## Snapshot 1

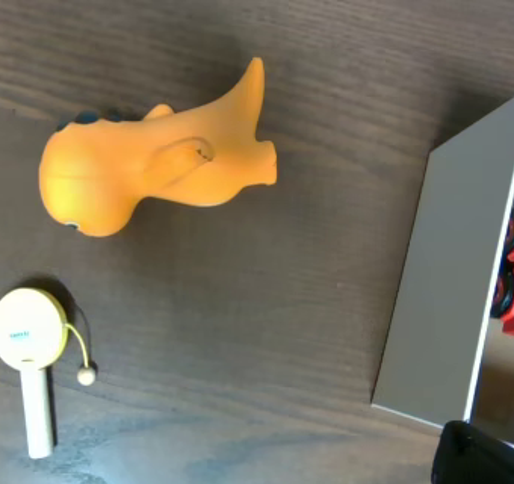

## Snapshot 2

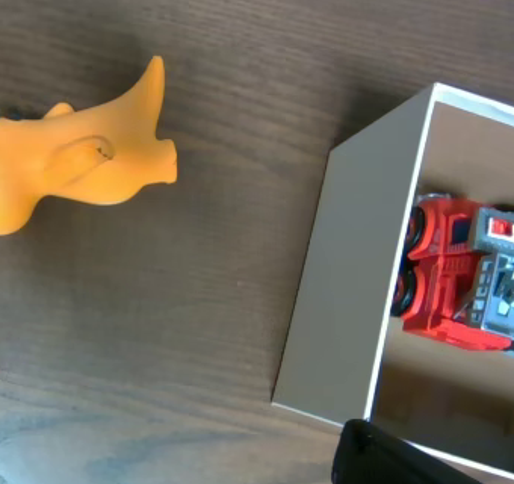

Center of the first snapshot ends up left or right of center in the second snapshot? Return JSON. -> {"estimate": "left"}
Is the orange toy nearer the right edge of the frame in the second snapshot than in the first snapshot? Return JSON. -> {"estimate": "no"}
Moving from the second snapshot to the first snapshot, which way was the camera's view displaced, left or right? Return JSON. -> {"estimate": "left"}
